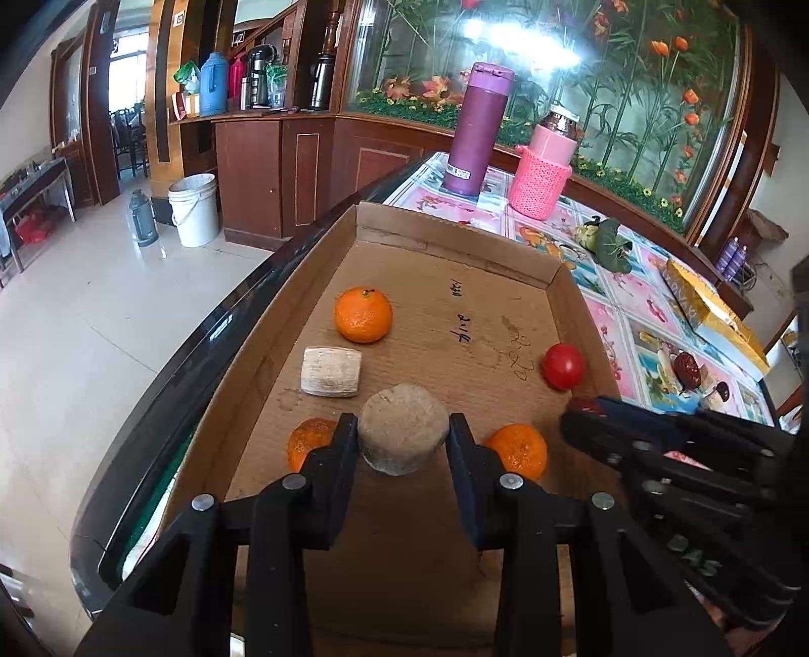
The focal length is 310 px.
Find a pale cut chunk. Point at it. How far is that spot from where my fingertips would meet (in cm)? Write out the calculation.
Where the fingertips would meet: at (402, 421), depth ≈ 13.1 cm
Pale cut chunk: at (331, 371), depth ≈ 14.8 cm
Forward = object depth - fingertip depth = 14.8 - 13.1 = 1.7 cm
Right of the fingertips ≈ -3.5 cm
Down from the fingertips ≈ -2.0 cm
Straight-line distance = √(forward² + right² + down²) = √(1.7² + (-3.5)² + (-2.0)²) = 4.4 cm
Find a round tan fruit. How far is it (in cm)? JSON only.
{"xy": [404, 427], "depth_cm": 10.8}
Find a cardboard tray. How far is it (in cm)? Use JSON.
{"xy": [455, 252], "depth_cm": 27.8}
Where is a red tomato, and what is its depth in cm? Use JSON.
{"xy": [563, 366], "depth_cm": 18.5}
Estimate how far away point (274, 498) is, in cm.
6.8
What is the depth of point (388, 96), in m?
1.04
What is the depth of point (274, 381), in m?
0.16
